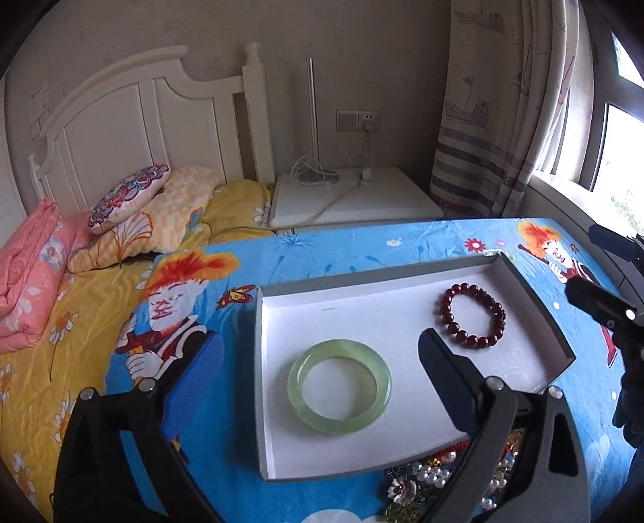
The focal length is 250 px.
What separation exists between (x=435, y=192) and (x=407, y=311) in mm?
693

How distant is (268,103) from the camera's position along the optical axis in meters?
0.790

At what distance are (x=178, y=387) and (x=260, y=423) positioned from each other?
9.2 cm

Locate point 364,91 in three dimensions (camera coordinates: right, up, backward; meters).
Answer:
(0.172, 0.680, -0.788)

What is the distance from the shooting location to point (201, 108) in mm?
723

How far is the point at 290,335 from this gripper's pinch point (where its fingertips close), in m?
0.099

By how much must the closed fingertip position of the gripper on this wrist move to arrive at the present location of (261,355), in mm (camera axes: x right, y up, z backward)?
(-48, -38, -55)

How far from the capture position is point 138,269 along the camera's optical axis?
1.873 feet

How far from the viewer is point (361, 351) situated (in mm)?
185

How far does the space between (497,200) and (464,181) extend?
6.23 inches

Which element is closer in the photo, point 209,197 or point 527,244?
point 527,244

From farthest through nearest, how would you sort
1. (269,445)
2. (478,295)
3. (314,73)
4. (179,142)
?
(179,142) → (314,73) → (478,295) → (269,445)

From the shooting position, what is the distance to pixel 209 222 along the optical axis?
73.1 cm

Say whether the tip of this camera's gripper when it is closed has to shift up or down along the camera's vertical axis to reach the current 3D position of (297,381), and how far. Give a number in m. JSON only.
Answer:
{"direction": "down", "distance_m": 0.051}

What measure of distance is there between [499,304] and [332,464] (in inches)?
8.89

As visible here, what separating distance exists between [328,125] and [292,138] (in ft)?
0.494

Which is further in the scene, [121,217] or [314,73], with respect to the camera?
[314,73]

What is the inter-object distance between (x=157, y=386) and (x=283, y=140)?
99.2 cm

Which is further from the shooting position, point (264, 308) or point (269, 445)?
point (264, 308)

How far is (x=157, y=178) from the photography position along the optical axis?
670 millimetres

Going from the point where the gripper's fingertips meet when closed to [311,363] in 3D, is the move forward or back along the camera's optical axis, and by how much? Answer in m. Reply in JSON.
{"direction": "forward", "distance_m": 0.058}

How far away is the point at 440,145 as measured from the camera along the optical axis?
711 millimetres

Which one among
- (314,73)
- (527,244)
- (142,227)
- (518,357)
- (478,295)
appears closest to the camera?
(518,357)

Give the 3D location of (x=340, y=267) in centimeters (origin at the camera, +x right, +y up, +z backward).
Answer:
(2.3, -0.3, -29.3)

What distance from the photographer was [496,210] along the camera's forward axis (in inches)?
22.58

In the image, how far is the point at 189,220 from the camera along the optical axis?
663 millimetres

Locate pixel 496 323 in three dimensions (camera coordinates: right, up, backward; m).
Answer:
(0.181, -0.061, -0.204)
